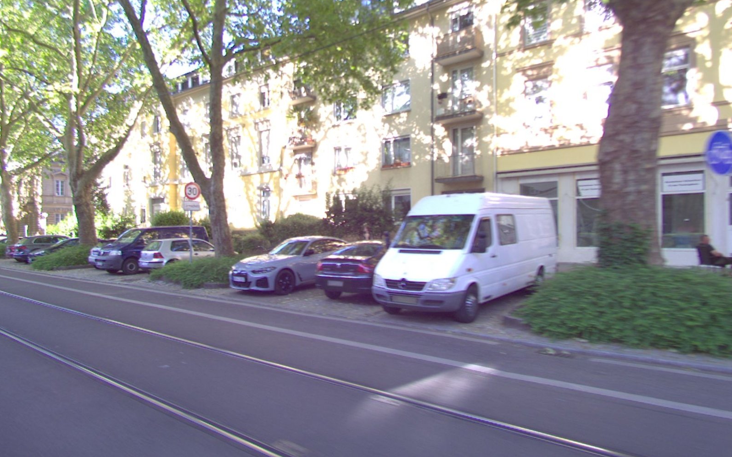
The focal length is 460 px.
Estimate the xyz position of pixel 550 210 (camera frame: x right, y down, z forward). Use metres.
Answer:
(4.95, -0.47, 12.69)

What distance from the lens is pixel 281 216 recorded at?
2916 centimetres

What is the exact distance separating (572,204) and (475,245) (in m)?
12.5

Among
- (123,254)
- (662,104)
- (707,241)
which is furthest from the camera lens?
(123,254)

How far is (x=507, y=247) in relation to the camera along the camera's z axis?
32.3ft

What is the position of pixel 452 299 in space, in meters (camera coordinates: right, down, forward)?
(1.49, 1.20, 8.07)

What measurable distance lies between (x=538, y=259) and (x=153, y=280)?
11.8 metres

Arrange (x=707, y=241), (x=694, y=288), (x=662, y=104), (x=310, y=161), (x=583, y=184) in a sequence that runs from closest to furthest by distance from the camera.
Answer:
(x=694, y=288), (x=662, y=104), (x=707, y=241), (x=583, y=184), (x=310, y=161)

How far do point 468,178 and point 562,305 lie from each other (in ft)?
45.6

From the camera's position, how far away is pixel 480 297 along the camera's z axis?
8720mm

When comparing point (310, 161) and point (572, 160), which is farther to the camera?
point (310, 161)

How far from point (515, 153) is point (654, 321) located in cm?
1464

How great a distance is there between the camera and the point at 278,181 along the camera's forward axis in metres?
29.5

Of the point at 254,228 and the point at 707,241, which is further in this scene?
the point at 254,228

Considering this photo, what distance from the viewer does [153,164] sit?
124 feet

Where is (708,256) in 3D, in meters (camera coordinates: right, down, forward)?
(9.96, 0.78, 14.08)

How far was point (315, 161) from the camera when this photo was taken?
90.6 feet

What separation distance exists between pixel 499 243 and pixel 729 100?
41.2 feet

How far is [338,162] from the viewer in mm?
27148

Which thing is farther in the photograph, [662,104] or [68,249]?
[68,249]

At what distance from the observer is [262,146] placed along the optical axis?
101 feet

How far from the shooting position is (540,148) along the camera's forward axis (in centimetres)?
1990

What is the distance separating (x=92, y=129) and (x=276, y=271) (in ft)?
94.2
